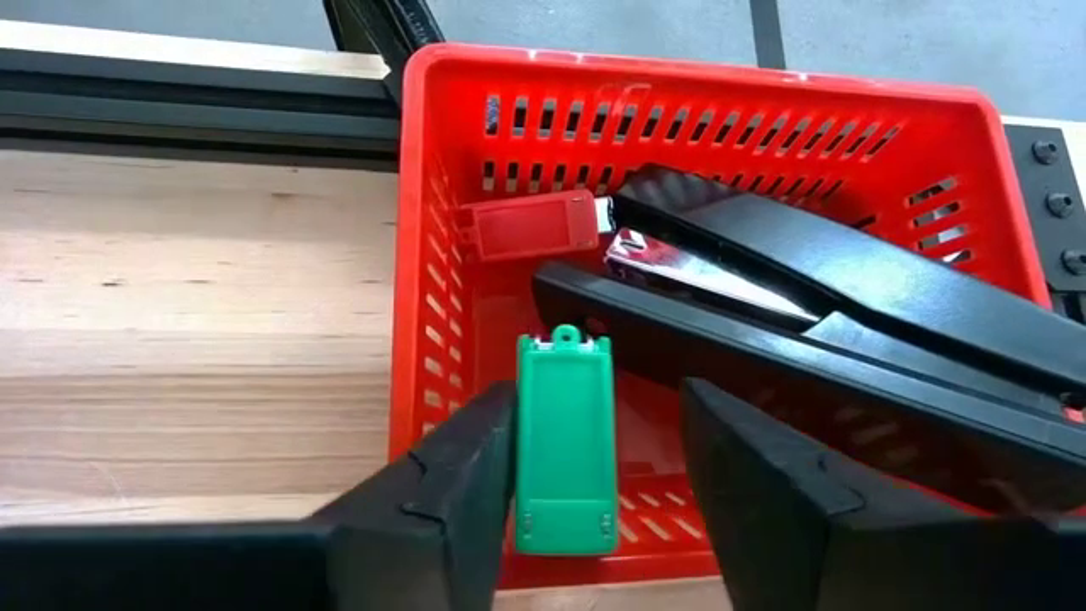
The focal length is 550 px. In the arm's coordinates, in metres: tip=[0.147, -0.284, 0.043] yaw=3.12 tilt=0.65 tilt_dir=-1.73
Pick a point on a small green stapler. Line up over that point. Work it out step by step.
Small green stapler: pixel (565, 437)
Where the gripper would land: (608, 403)
Offset right in the picture ≈ -0.010 m
Offset up in the picture ≈ -0.007 m
Picture right, in the arm's axes = (cos(yaw), sin(yaw)) = (cos(3.12), sin(3.12)) = (-1.000, 0.022)
Picture up, in the arm's axes = (-sin(yaw), cos(yaw)) = (-0.022, -1.000)
Move = offset right × picture right + offset up × picture up = -0.010 × (-1.000, 0.022) + (-0.007) × (-0.022, -1.000) = (0.010, 0.007) m
Goal = tip + move = (0.147, -0.284) + (0.010, 0.007) = (0.157, -0.277) m
Distance to move = √(0.010² + 0.007²) = 0.012 m
Lined up before the move (within 0.02 m)? 0.012 < 0.02, so yes
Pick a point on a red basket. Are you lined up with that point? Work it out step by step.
Red basket: pixel (445, 255)
Where the gripper would land: (608, 403)
Offset right in the picture ≈ -0.036 m
Offset up in the picture ≈ 0.036 m
Picture right, in the arm's axes = (cos(yaw), sin(yaw)) = (cos(3.12), sin(3.12)) = (-1.000, 0.022)
Picture up, in the arm's axes = (-sin(yaw), cos(yaw)) = (-0.022, -1.000)
Move = offset right × picture right + offset up × picture up = -0.036 × (-1.000, 0.022) + 0.036 × (-0.022, -1.000) = (0.035, -0.037) m
Goal = tip + move = (0.147, -0.284) + (0.035, -0.037) = (0.182, -0.321) m
Distance to move = √(0.035² + (-0.037)²) = 0.051 m
Lined up (within 0.02 m)? 0.051 ≥ 0.02, so no
